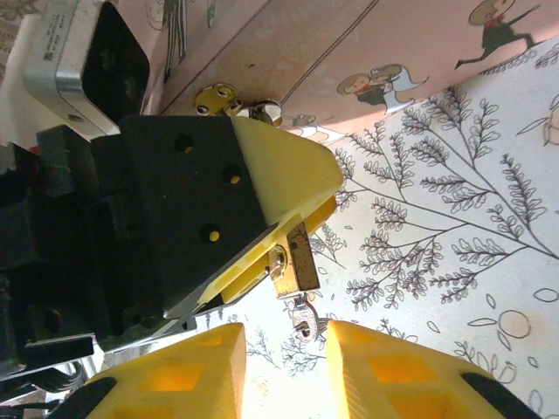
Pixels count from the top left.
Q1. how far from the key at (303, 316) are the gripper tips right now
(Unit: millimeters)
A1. roughly 94 mm

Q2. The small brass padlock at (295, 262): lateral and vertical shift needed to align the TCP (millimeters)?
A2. right by 3 mm and up by 8 mm

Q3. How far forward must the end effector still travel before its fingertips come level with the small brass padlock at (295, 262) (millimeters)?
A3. roughly 25 mm

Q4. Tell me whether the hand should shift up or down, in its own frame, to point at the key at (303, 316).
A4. down

